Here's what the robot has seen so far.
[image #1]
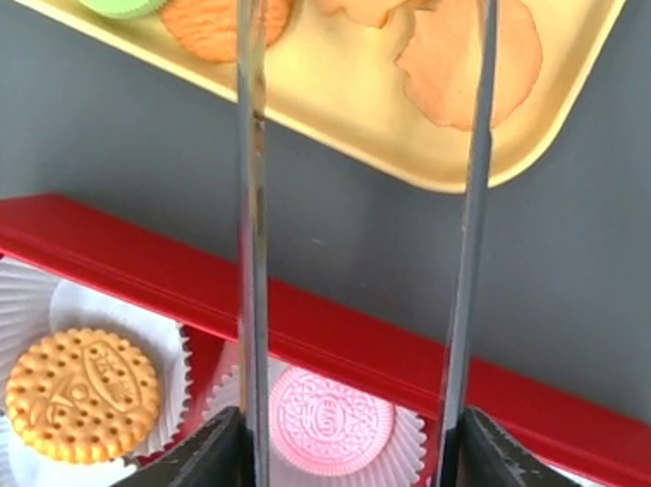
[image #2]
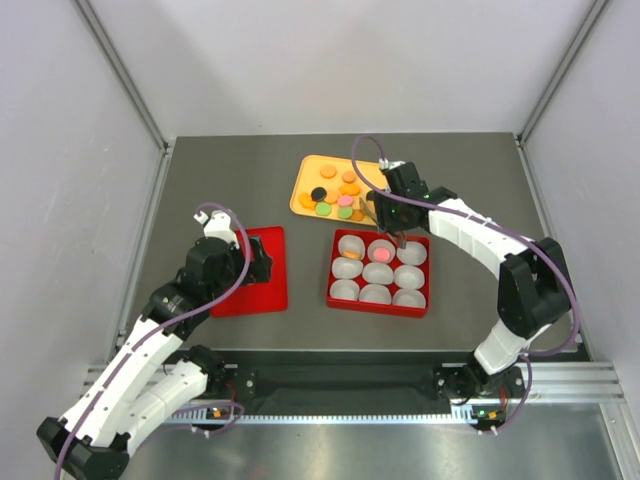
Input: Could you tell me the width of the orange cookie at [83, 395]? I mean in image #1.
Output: It measures about 4.8 centimetres.
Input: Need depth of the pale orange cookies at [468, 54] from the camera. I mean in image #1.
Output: The camera is 19.7 centimetres from the pale orange cookies at [468, 54].
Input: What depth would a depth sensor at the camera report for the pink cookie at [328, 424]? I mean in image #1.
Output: That's 23.5 centimetres.
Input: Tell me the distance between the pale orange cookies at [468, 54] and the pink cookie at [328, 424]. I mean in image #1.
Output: Estimated: 12.8 centimetres.
